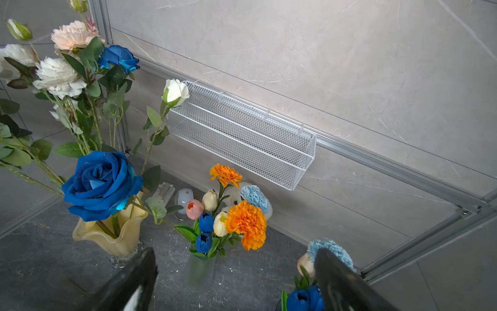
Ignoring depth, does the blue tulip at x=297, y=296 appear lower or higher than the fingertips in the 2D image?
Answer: Lower.
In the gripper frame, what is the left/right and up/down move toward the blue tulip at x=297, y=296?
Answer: 97 millimetres to the right, 240 millimetres down.
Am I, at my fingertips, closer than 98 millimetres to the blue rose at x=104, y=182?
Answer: No.
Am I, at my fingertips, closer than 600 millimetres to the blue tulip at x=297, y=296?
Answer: Yes.
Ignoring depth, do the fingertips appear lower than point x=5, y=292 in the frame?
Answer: No.
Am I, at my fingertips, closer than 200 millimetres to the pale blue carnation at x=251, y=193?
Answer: No.
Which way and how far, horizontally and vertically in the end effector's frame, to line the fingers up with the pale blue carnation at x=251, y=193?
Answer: 22 millimetres to the right, 137 millimetres down.
